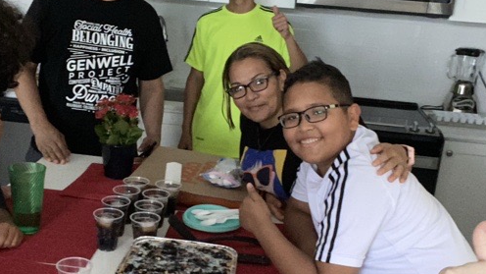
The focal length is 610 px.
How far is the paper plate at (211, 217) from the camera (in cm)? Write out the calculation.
Edges: (182, 218), (239, 218)
Physical size ≈ 17.7 cm
Apparent size = 239 − 182 = 57 px
Depth = focal length × physical size ÷ apparent size = 610 × 17.7 ÷ 57 = 189.4 cm
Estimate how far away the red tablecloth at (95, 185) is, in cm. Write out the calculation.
Edges: (64, 196), (100, 164)
Physical size ≈ 18.0 cm
Apparent size = √((100 − 64)² + (196 − 164)²) = 48 px
Depth = focal length × physical size ÷ apparent size = 610 × 18.0 ÷ 48 = 228.8 cm
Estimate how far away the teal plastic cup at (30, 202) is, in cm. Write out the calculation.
Edges: (27, 162), (27, 235)
Physical size ≈ 21.8 cm
Apparent size = 235 − 162 = 73 px
Depth = focal length × physical size ÷ apparent size = 610 × 21.8 ÷ 73 = 182.2 cm
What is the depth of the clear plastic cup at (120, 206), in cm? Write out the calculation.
Edges: (102, 197), (123, 234)
Physical size ≈ 13.0 cm
Apparent size = √((123 − 102)² + (234 − 197)²) = 43 px
Depth = focal length × physical size ÷ apparent size = 610 × 13.0 ÷ 43 = 184.4 cm
